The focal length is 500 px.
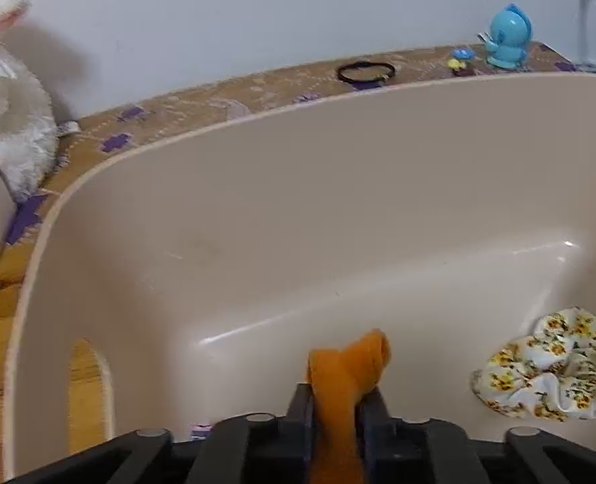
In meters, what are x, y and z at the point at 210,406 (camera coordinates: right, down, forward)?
(-0.044, 0.080, 0.235)

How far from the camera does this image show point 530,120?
0.233 metres

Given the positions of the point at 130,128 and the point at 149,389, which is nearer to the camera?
the point at 149,389

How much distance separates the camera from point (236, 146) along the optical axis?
20.9 cm

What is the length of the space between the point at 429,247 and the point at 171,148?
149mm

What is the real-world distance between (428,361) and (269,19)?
392 millimetres

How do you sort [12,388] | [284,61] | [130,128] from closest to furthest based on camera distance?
[12,388] → [130,128] → [284,61]

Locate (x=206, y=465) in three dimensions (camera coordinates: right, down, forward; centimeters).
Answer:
(-1.6, 3.8, 8.0)

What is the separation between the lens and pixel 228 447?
87mm

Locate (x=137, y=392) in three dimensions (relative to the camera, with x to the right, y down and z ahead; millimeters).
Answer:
(-71, 64, 204)

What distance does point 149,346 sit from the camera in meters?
0.235

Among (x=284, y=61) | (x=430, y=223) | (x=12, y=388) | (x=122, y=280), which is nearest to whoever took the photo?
(x=12, y=388)

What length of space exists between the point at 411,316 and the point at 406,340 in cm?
1.5

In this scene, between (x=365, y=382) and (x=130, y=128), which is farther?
(x=130, y=128)

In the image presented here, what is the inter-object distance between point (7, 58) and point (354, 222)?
34.9 cm

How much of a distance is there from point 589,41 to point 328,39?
385 mm

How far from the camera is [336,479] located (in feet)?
0.391

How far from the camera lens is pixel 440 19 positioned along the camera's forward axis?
1.712 ft

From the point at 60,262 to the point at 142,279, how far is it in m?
0.061

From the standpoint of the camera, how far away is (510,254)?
0.278 m

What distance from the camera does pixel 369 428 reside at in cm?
10.2

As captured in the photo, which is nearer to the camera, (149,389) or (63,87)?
(149,389)

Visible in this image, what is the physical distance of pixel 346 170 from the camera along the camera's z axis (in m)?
0.231
